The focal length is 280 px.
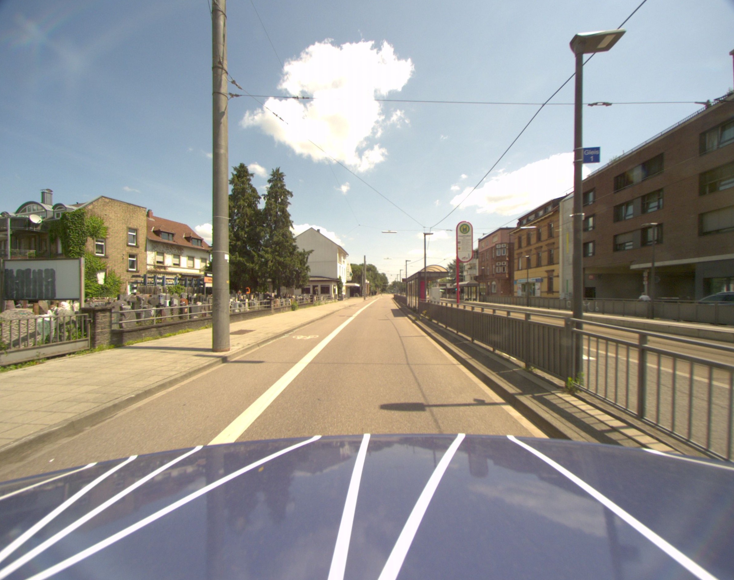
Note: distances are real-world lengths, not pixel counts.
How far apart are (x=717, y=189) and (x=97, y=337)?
112ft

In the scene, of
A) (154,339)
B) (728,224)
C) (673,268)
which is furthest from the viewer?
(673,268)

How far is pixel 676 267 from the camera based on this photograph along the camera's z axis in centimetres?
2656

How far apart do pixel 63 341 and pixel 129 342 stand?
4.66ft

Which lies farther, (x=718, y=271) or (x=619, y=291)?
(x=619, y=291)

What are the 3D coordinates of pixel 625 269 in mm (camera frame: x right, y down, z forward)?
(29813, -2386, 32283)

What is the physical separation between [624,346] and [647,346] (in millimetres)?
614

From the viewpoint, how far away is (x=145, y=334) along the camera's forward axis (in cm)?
793

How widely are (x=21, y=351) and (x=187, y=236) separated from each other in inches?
1659

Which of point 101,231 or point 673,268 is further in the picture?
point 101,231

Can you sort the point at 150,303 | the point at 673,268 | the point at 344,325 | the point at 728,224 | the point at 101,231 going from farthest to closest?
the point at 101,231, the point at 673,268, the point at 728,224, the point at 150,303, the point at 344,325

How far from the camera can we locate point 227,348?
698 centimetres

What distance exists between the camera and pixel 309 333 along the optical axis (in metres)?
11.6

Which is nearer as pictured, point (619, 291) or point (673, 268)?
point (673, 268)

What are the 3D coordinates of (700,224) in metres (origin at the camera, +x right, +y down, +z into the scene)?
(24.22, -4.76, 20.34)

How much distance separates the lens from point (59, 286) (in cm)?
660

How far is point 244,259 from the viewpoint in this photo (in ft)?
98.9

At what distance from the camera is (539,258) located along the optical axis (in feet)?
139

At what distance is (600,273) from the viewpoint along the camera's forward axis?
3261 centimetres

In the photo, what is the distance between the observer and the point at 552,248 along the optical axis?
38813mm

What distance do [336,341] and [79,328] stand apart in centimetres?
643

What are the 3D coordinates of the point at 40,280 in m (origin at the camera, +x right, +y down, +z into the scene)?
(-7.73, -0.21, 6.64)

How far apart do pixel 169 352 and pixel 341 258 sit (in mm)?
49733
